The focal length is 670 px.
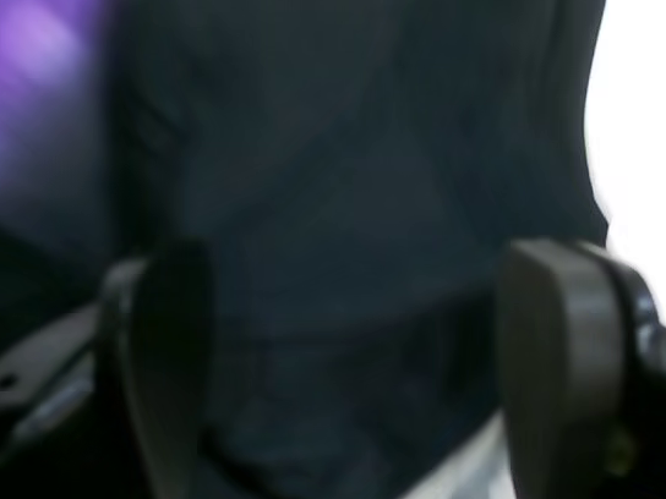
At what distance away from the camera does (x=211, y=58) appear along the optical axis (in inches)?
6.37

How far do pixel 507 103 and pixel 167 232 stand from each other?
5.25 inches

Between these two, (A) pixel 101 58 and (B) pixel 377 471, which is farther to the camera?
(B) pixel 377 471

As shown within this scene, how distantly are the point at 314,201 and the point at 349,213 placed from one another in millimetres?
13

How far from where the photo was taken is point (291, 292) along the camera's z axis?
0.181 metres

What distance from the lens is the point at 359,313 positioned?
19.5 centimetres

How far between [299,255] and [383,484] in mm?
88

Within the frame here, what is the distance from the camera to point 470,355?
0.759 ft

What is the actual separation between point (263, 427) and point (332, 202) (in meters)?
0.065

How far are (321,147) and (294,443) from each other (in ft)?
0.277

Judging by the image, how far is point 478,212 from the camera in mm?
225

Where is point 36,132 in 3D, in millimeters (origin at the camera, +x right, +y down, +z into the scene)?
(-60, -23, 139)

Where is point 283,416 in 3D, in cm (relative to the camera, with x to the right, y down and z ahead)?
(-1.4, 4.8, 18.7)

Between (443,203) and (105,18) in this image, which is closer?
(105,18)

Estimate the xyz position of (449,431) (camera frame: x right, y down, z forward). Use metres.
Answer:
(0.042, 0.066, 0.235)

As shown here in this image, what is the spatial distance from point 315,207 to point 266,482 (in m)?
0.079

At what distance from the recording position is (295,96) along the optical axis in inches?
6.99

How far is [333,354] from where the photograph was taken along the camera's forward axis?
0.194 m

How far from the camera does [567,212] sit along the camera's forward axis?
258 mm

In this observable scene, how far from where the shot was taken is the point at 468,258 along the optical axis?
0.221 meters

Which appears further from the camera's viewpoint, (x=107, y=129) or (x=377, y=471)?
(x=377, y=471)
